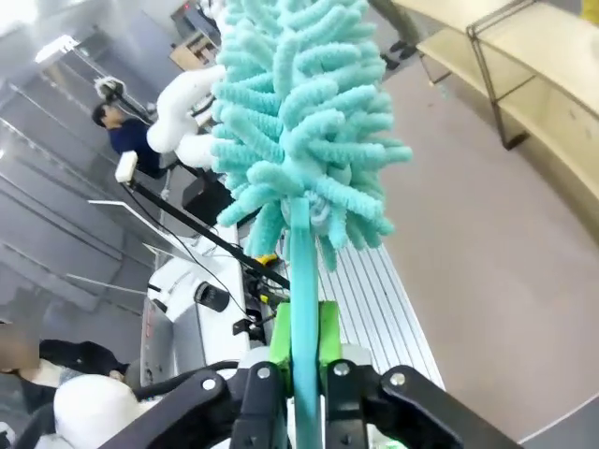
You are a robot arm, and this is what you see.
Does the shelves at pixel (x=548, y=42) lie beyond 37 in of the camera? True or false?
false
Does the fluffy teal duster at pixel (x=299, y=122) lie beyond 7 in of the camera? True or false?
false
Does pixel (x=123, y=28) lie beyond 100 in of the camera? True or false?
true
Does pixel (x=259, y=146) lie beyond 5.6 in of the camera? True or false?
false
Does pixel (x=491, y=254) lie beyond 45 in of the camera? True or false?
false
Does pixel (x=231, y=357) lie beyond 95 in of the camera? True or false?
false
